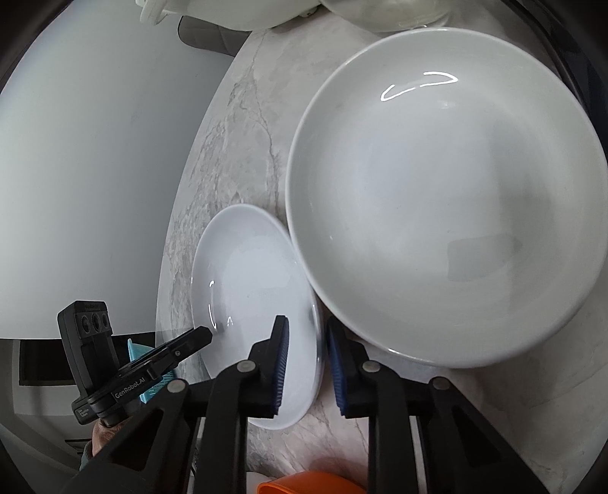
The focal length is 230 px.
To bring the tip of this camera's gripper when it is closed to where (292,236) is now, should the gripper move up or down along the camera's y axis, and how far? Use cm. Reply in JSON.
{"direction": "up", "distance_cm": 5.1}

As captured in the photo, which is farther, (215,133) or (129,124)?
(129,124)

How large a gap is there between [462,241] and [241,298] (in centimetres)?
18.6

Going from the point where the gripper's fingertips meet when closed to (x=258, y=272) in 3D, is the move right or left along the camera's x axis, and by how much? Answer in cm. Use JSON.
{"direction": "left", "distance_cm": 4.0}

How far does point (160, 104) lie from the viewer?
1.618 ft

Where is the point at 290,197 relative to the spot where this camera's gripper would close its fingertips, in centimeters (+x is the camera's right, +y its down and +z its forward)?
(-0.9, -7.4, 0.0)

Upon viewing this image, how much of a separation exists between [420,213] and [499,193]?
0.146 feet

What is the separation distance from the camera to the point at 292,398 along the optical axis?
15.8cm

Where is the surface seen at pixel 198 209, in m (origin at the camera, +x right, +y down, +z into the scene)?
(-0.150, -0.075, 0.298)

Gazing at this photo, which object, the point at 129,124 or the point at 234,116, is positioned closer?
the point at 234,116

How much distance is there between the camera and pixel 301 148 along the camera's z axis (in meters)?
0.131

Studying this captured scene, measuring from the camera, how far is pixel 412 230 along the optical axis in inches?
4.35

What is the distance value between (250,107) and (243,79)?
79 mm

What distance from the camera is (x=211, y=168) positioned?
0.272 m

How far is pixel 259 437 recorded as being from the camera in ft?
0.687

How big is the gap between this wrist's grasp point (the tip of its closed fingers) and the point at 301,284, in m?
0.037

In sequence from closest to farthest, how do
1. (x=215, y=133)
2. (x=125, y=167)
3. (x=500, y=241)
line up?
(x=500, y=241)
(x=215, y=133)
(x=125, y=167)

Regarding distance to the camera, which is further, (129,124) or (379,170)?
(129,124)

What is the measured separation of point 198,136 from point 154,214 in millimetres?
548

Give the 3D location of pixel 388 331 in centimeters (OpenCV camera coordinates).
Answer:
(3.7, 3.1, 9.7)

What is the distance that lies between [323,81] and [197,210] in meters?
0.236

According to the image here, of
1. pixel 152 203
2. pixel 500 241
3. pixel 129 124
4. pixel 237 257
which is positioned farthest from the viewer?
pixel 152 203

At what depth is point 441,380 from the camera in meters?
0.065

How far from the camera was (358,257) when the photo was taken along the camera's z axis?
0.393 feet

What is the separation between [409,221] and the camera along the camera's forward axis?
11.1 cm

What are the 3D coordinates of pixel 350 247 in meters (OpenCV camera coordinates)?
(0.024, -0.008, 0.123)

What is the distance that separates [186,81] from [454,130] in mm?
783
